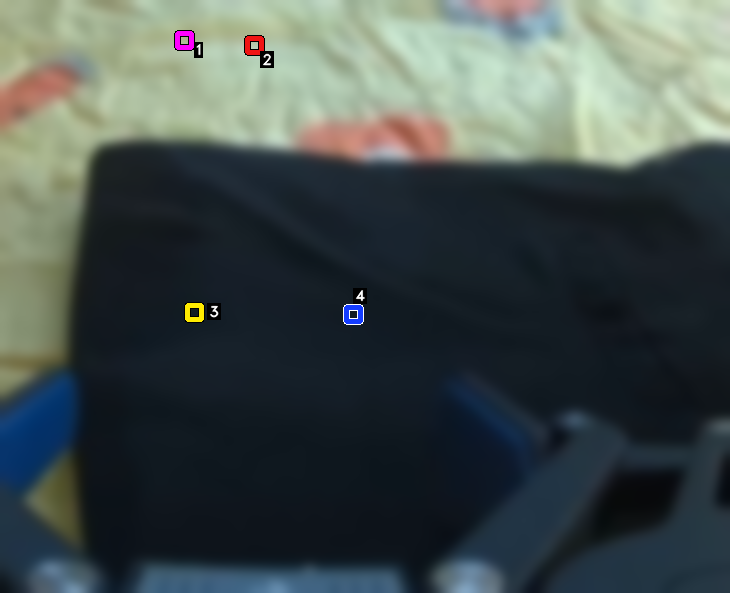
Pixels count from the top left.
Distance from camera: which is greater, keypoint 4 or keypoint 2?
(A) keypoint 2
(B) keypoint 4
A
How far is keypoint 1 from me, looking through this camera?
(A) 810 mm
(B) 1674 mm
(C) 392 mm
C
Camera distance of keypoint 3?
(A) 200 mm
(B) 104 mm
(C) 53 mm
A
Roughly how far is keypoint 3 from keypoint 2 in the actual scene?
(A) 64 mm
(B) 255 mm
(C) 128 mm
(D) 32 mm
B
